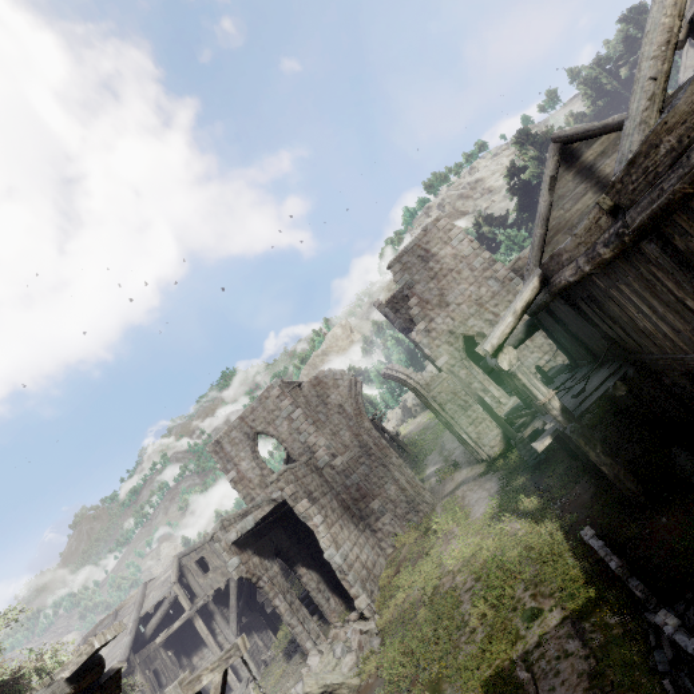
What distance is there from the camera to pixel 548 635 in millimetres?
9161

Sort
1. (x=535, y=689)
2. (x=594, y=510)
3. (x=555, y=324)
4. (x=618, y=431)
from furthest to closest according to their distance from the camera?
(x=618, y=431) → (x=555, y=324) → (x=594, y=510) → (x=535, y=689)

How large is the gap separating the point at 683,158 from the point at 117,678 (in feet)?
29.0

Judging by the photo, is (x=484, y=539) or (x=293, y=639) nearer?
(x=484, y=539)

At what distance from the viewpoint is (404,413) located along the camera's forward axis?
81.2 meters

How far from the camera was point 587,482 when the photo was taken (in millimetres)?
13319

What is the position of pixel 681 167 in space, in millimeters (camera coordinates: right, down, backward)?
(3522, -1906, -4710)

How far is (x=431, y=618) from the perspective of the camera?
43.5 feet

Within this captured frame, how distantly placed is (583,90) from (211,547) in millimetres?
85446

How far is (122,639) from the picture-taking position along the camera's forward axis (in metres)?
22.8

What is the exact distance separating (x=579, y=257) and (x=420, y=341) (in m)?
14.7

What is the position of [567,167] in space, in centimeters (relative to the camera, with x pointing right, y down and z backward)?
(770, -633, -1539)

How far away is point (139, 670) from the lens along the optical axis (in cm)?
2115

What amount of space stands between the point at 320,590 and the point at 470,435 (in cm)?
1042

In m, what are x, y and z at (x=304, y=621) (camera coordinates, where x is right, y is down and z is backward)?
(-1.88, 11.54, -18.36)

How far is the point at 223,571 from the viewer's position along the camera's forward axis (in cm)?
2659

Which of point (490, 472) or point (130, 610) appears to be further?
point (130, 610)

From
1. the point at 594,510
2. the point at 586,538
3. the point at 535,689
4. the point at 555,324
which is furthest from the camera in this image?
the point at 555,324

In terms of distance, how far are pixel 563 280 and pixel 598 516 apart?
244 inches

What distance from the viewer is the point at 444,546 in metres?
17.0

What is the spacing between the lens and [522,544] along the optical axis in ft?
41.8

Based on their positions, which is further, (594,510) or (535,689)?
(594,510)

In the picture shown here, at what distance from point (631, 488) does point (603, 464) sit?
2.43 ft
